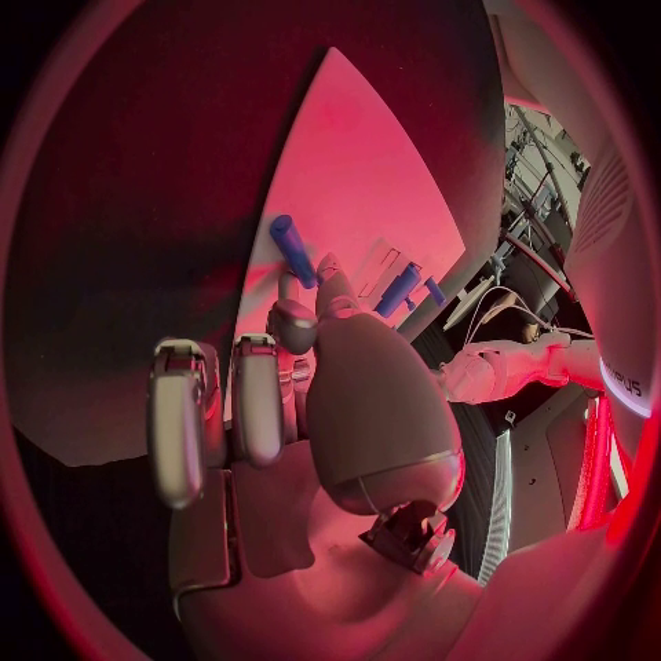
1. How far off is pixel (211,317) from whoever took this picture? Roughly is fine. Say it as you would aloud.
thirteen centimetres
2. The blue peg located at (291,248) vs pixel (314,131), which is nearer the lens?
pixel (314,131)
3. the depth at pixel (485,280)? Roughly is fine. Say it as you would aloud.
one hundred nineteen centimetres
4. Which is farther from the spot the photo was taken from, pixel (395,240) or pixel (344,135)?
pixel (395,240)
5. Tell me how far into the scene pixel (375,128) sits, measured from the camera. Roughly is fine. Say it as you would aloud.
eight centimetres
